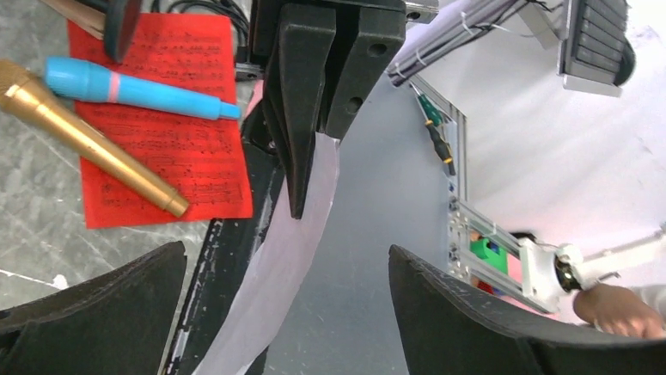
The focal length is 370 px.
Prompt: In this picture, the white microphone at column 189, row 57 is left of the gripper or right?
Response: Not found

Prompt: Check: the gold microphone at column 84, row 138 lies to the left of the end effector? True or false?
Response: True

